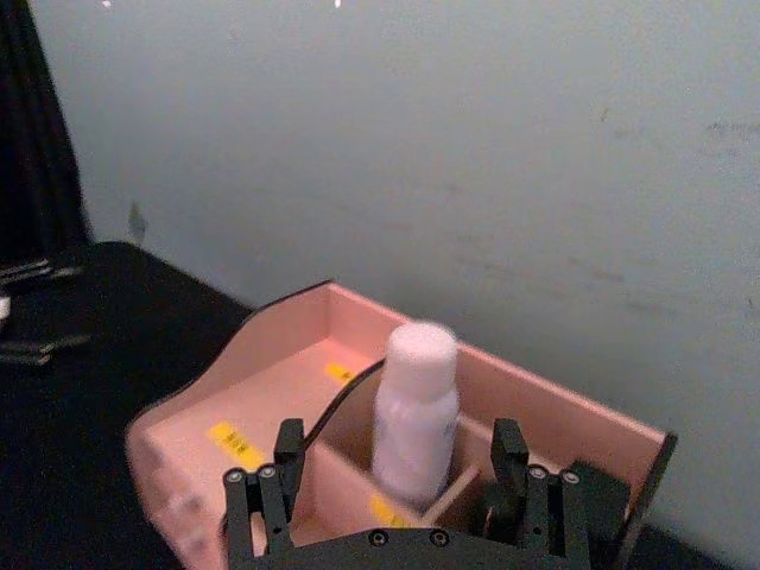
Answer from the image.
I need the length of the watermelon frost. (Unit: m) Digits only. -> 0.103
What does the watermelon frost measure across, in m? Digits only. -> 0.045
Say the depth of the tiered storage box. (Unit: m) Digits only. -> 0.357
